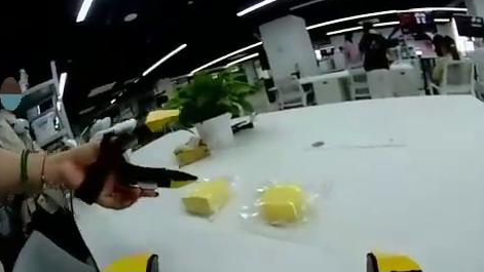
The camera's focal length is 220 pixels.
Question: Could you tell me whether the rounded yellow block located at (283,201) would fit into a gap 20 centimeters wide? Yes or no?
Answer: yes

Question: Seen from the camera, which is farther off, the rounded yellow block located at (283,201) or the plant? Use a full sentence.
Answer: Depth comparison of the rounded yellow block located at (283,201) and the plant: the farther is the plant.

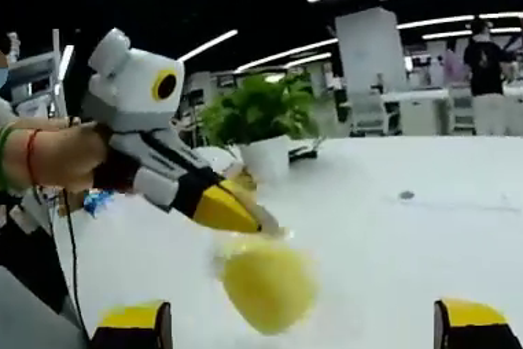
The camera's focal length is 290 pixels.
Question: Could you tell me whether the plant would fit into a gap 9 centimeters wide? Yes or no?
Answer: no

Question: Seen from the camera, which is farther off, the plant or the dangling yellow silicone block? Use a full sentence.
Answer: Depth comparison of the plant and the dangling yellow silicone block: the farther is the plant.

